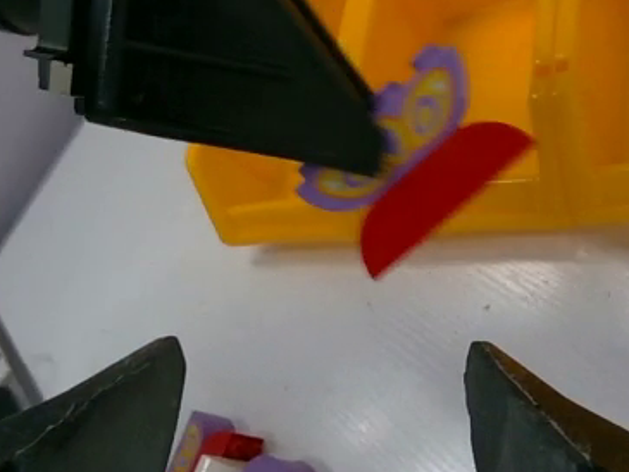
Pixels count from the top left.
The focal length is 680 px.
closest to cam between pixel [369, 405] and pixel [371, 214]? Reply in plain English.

Pixel [371, 214], I think.

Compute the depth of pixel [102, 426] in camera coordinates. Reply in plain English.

Roughly 0.104 m.

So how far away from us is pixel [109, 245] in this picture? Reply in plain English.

The camera is 0.607 m from pixel [109, 245].

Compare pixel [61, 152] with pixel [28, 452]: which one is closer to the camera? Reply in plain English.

I'd say pixel [28, 452].

